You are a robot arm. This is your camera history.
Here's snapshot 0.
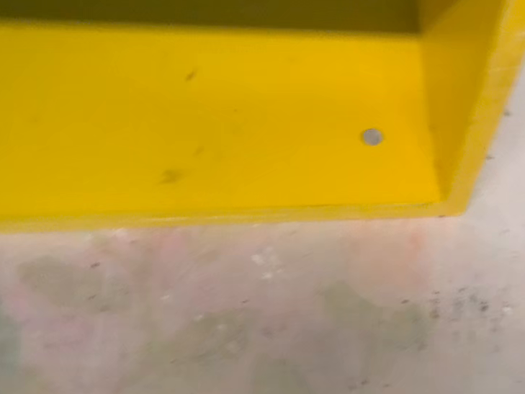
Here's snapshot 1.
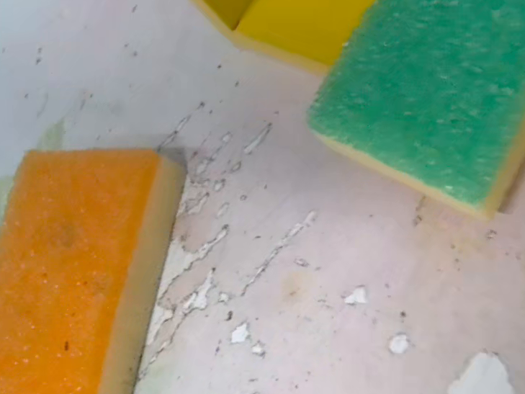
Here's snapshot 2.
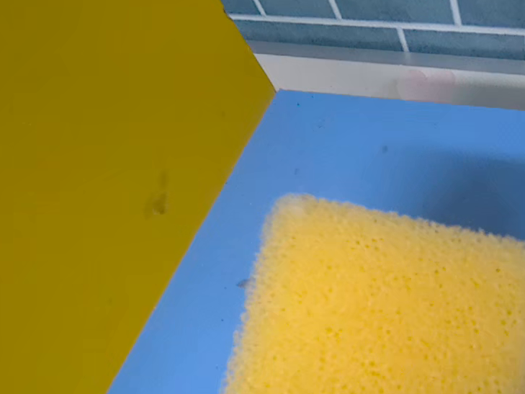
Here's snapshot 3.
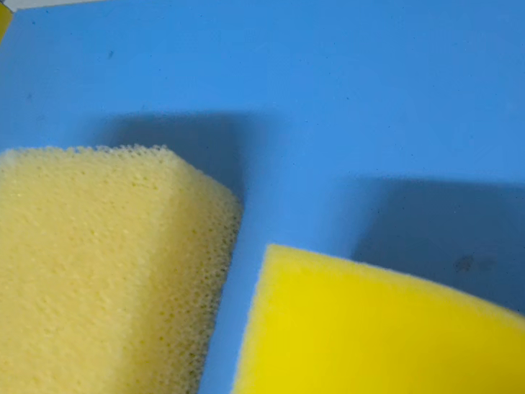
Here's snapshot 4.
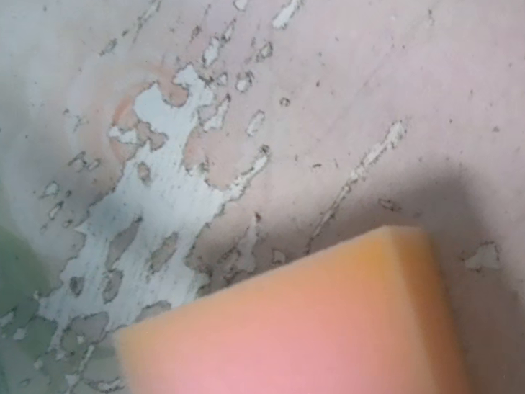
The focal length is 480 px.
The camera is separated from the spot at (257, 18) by 14.9 cm.
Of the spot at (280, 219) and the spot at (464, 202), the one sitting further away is the spot at (280, 219).
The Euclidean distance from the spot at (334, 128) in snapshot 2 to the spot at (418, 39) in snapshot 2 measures 28.8 cm.
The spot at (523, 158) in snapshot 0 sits 23.5 cm from the camera.
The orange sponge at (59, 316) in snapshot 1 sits 22.3 cm from the camera.
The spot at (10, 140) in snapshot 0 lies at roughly 26.0 cm from the camera.
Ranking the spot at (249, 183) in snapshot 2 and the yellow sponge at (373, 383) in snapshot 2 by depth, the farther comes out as the spot at (249, 183) in snapshot 2.
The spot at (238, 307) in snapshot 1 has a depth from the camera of 20.4 cm.
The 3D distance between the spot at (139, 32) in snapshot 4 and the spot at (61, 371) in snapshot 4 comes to 10.2 cm.
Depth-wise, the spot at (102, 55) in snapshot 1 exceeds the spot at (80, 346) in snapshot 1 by 9.2 cm.
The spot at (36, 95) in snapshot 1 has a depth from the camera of 31.9 cm.
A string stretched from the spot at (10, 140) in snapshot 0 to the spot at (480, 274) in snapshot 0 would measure 21.0 cm.
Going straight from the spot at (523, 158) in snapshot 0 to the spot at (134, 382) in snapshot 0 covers 20.4 cm.
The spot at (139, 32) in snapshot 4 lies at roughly 17.2 cm from the camera.
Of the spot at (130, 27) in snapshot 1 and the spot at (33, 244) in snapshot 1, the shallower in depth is the spot at (33, 244) in snapshot 1.
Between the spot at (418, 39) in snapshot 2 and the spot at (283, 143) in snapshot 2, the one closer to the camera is the spot at (283, 143) in snapshot 2.
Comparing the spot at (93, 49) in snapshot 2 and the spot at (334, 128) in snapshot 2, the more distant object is the spot at (334, 128) in snapshot 2.
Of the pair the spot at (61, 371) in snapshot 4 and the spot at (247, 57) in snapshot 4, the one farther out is the spot at (61, 371) in snapshot 4.
